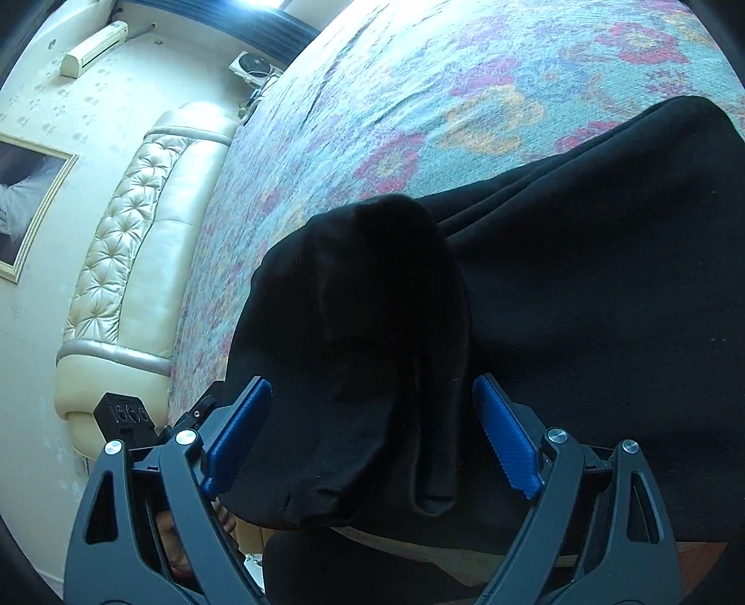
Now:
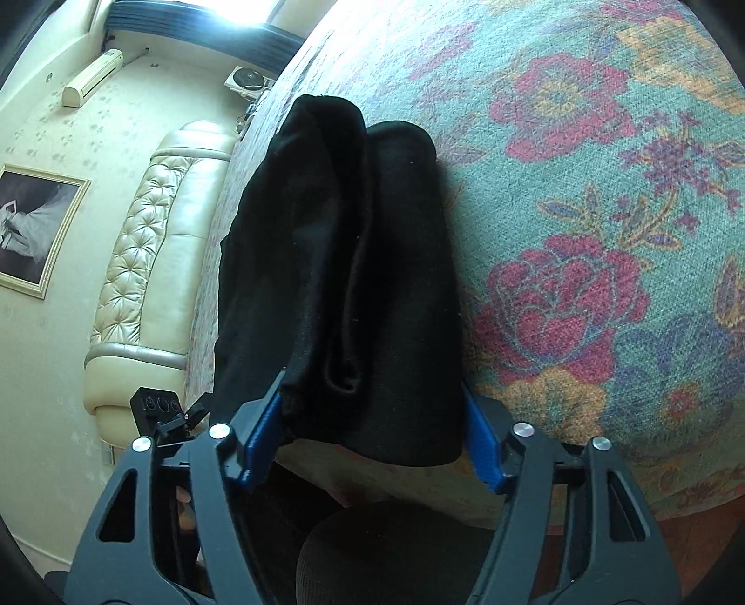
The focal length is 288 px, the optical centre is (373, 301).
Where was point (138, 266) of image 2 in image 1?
[121, 253]
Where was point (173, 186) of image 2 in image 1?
[167, 167]
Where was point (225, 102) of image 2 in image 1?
[228, 85]
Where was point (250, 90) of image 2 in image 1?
[255, 76]
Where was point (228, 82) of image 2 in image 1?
[233, 66]
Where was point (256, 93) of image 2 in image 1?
[261, 80]
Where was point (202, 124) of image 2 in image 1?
[203, 105]
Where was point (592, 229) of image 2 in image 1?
out of view
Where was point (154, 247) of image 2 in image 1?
[140, 232]
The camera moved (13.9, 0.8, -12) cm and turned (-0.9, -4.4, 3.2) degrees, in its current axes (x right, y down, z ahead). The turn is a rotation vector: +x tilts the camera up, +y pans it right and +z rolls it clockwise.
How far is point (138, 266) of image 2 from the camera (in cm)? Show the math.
Match in image 1: (121, 253)
Lens distortion: too large to triangulate
Depth by eye ≈ 112.8 cm
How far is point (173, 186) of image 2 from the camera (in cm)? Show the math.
Match in image 1: (167, 167)
Lens distortion: too large to triangulate
Depth by eye ≈ 133.3 cm
